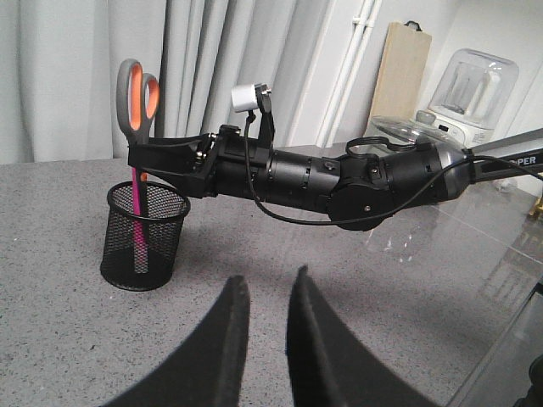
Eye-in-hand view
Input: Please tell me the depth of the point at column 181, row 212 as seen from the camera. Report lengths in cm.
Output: 45.6 centimeters
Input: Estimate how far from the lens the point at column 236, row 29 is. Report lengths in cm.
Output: 82.6 centimeters
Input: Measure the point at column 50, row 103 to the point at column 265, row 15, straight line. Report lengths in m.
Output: 0.461 meters
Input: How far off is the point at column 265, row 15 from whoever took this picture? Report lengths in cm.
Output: 87.2 centimeters
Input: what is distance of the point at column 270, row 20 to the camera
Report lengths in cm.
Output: 88.0 centimeters
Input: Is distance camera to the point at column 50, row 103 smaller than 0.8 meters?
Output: yes
